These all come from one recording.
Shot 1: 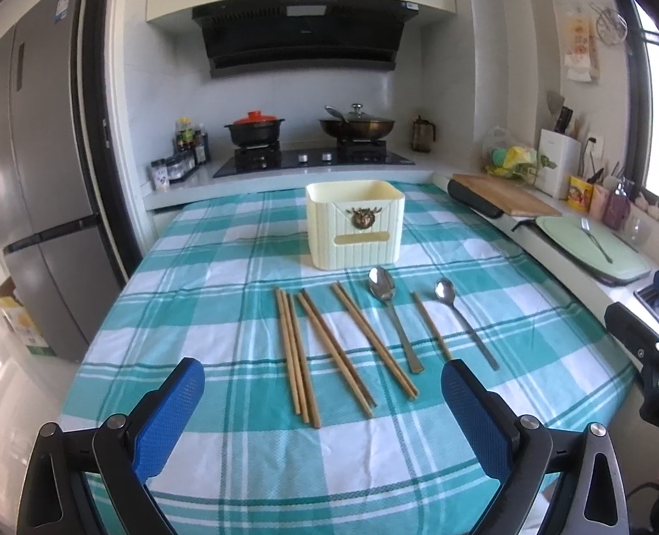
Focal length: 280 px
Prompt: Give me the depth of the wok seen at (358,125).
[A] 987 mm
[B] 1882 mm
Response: A

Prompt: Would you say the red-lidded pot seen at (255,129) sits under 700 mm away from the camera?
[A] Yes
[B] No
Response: B

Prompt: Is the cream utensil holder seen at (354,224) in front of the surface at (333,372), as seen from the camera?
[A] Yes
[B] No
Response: B

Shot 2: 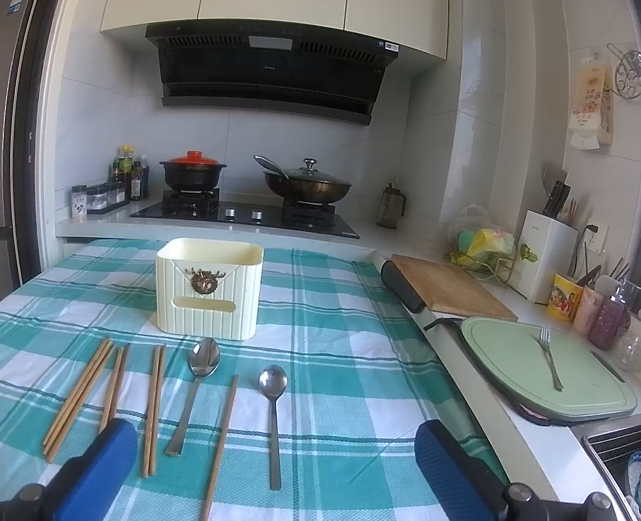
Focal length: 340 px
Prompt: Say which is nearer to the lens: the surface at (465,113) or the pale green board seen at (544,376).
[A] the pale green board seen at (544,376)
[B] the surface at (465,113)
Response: A

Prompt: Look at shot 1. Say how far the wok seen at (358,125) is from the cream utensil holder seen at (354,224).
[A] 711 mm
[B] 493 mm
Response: A

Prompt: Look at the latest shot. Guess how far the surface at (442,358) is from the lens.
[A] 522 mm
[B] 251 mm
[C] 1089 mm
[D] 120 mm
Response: A

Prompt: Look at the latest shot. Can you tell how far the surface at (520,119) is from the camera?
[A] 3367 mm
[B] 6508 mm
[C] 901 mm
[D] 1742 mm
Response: C

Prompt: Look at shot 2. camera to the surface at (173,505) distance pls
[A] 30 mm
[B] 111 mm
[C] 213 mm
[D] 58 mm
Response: C

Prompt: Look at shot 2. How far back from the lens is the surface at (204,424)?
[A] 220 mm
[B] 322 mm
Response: B

